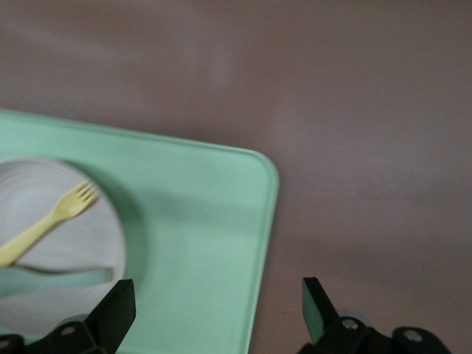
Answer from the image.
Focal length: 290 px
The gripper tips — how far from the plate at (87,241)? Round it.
22 centimetres
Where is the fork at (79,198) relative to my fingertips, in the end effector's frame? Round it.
Left 16 centimetres; up 2 centimetres; forward 15 centimetres
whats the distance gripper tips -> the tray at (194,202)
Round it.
16 centimetres
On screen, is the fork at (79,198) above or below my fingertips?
Above
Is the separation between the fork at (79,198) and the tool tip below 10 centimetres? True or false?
False
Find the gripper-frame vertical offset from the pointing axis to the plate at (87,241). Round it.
Down 3 centimetres
